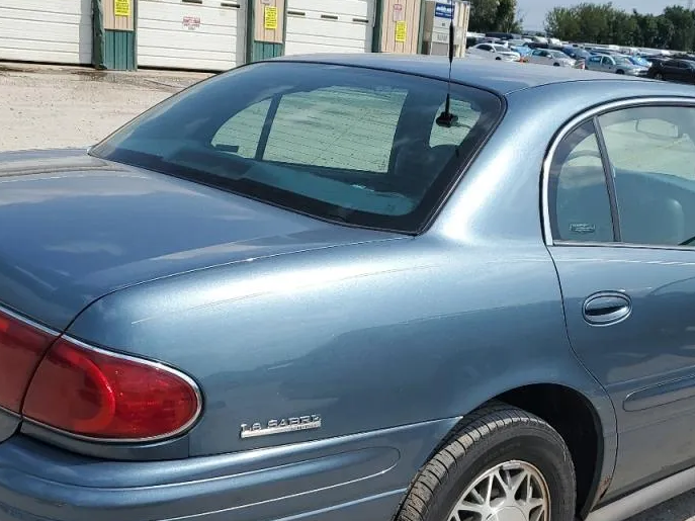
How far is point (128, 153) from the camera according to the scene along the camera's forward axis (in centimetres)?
346

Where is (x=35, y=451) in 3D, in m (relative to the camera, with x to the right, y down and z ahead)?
(-0.65, 0.40, 2.21)

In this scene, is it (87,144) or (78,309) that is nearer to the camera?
(78,309)

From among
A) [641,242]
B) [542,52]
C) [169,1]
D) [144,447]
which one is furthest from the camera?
[542,52]

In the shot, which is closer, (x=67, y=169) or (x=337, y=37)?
(x=67, y=169)

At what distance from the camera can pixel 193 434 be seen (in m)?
2.18

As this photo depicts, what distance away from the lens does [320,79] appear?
141 inches

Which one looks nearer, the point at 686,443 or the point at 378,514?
the point at 378,514

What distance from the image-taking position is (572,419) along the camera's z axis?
3057mm

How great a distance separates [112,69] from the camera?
2526 centimetres

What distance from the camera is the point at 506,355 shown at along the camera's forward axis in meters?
2.69

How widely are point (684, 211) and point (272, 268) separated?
5.57ft

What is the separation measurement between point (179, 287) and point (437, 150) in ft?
3.34

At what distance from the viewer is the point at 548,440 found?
9.36 ft

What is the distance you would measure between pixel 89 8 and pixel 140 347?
24213 mm

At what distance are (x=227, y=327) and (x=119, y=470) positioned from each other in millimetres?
365

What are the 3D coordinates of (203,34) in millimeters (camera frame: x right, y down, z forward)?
(-3534, -5580, 26752)

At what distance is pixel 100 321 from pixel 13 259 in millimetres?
344

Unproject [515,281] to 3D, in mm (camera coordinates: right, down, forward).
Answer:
(444, 56, 2739)

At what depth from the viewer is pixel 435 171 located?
9.44 ft

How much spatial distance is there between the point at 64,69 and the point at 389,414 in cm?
2353

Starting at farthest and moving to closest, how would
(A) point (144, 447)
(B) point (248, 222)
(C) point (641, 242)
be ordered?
(C) point (641, 242) → (B) point (248, 222) → (A) point (144, 447)

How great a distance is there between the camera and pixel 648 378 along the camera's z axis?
3.12m
